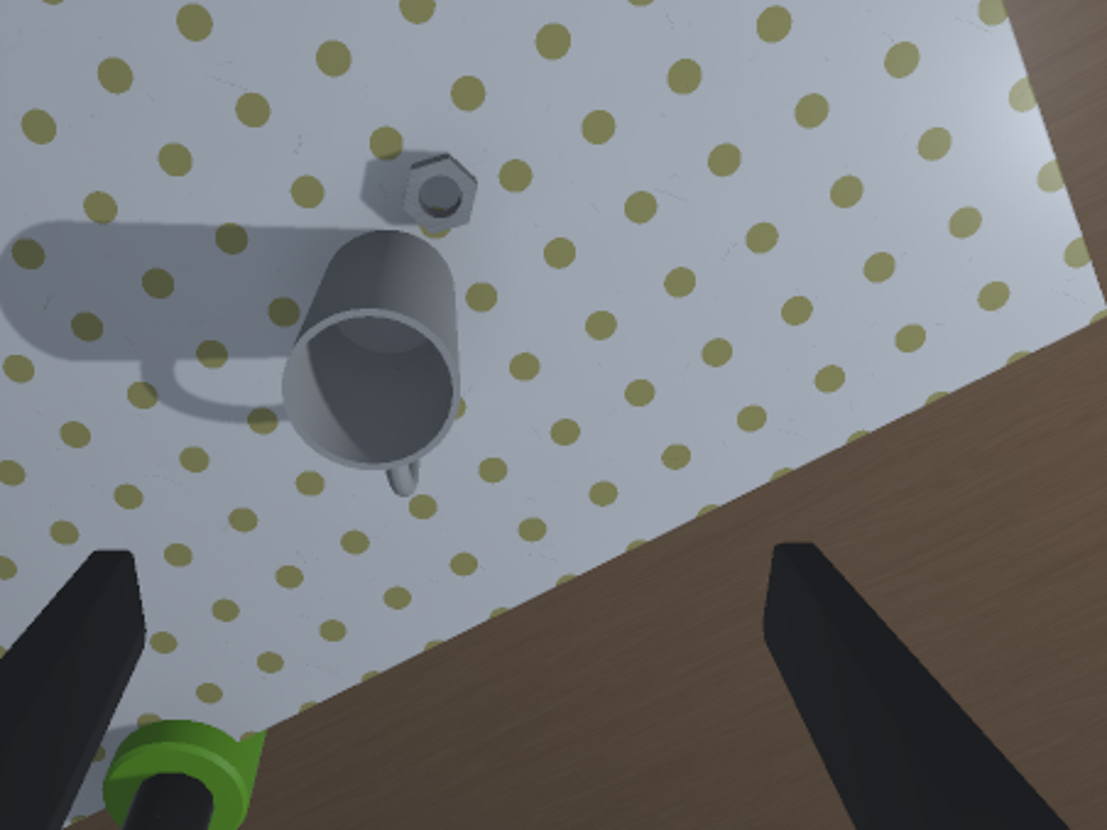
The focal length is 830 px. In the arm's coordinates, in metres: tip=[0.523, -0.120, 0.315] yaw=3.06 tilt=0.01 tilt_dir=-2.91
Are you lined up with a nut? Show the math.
Nut: pixel (451, 214)
Where the gripper would land: (443, 188)
Offset right in the image ≈ 0.004 m
Offset up in the image ≈ -0.009 m
Image right, in the arm's axes = (cos(yaw), sin(yaw)) = (cos(3.06), sin(3.06)) = (-0.997, 0.082)
Image up, in the arm's axes = (-sin(yaw), cos(yaw)) = (-0.082, -0.997)
Move = offset right × image right + offset up × image up = 0.004 × (-0.997, 0.082) + (-0.009) × (-0.082, -0.997) = (-0.003, 0.009) m
New position = tip + move = (0.523, -0.120) + (-0.003, 0.009) = (0.520, -0.111) m
Distance to move = √((-0.003)² + 0.009²) = 0.009 m
Lined up (within 0.02 m)? 0.009 < 0.02, so yes
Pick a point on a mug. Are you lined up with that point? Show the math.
Mug: pixel (375, 363)
Where the gripper would land: (443, 188)
Offset right in the image ≈ -0.034 m
Offset up in the image ≈ -0.084 m
Image right, in the arm's axes = (cos(yaw), sin(yaw)) = (cos(3.06), sin(3.06)) = (-0.997, 0.082)
Image up, in the arm's axes = (-sin(yaw), cos(yaw)) = (-0.082, -0.997)
Move = offset right × image right + offset up × image up = -0.034 × (-0.997, 0.082) + (-0.084) × (-0.082, -0.997) = (0.041, 0.081) m
New position = tip + move = (0.523, -0.120) + (0.041, 0.081) = (0.564, -0.039) m
Distance to move = √(0.041² + 0.081²) = 0.091 m
Lined up (within 0.02 m)? 0.091 ≥ 0.02, so no
